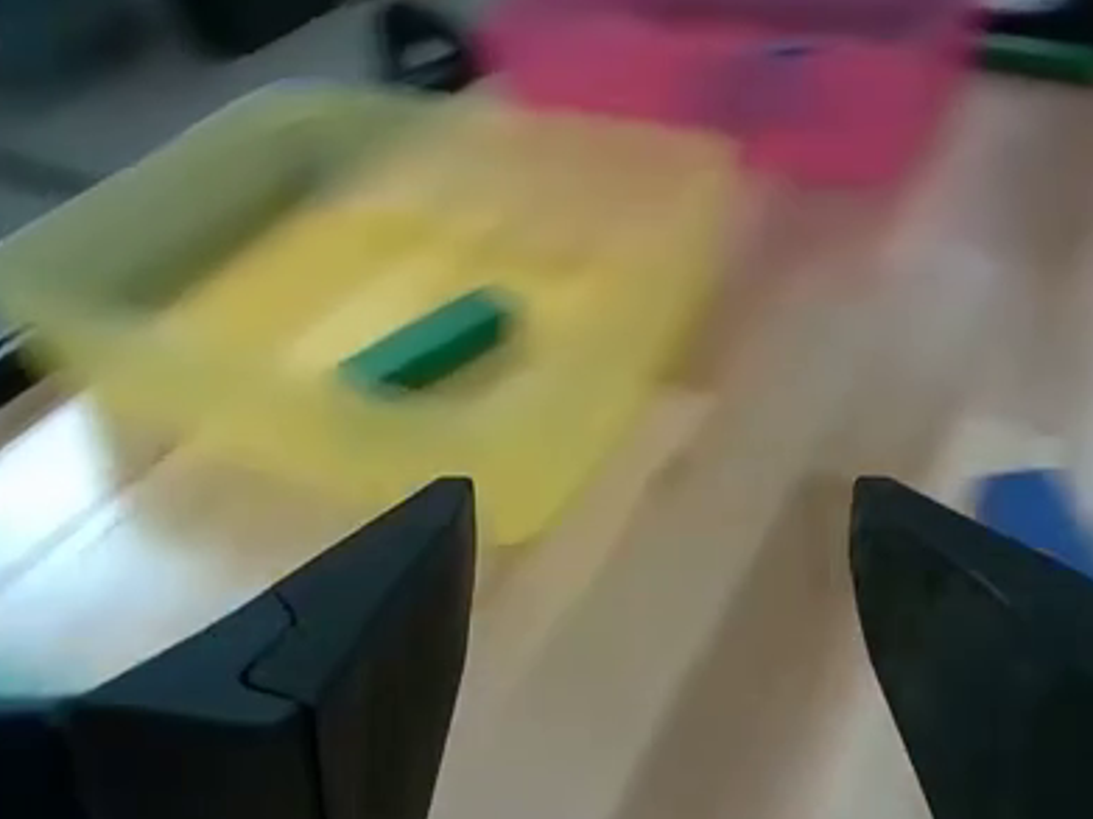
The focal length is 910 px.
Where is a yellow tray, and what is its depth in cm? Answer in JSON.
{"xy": [406, 199], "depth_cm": 46.7}
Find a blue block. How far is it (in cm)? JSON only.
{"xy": [1027, 512], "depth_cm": 27.2}
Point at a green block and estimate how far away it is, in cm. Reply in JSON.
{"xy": [445, 339], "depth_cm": 36.7}
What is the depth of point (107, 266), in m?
0.405
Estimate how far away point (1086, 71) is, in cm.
51.4
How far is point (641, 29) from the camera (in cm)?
65.4
